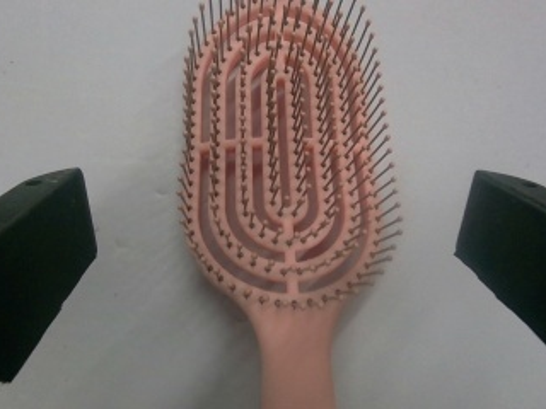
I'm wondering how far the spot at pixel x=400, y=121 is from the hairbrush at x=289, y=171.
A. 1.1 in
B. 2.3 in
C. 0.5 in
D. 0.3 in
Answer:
B. 2.3 in
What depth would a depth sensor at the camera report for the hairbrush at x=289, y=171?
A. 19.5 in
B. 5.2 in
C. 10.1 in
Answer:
B. 5.2 in
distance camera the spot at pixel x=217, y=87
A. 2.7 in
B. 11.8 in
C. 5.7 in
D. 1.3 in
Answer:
C. 5.7 in
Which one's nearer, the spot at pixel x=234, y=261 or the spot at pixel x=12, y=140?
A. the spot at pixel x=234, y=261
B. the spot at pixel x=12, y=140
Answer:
A. the spot at pixel x=234, y=261
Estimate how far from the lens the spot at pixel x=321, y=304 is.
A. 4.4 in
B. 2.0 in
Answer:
A. 4.4 in
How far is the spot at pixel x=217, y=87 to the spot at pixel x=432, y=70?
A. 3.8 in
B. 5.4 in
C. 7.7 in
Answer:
A. 3.8 in
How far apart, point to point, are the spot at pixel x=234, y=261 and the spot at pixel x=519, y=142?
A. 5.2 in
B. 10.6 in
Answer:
A. 5.2 in
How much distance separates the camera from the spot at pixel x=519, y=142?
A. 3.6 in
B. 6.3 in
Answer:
B. 6.3 in
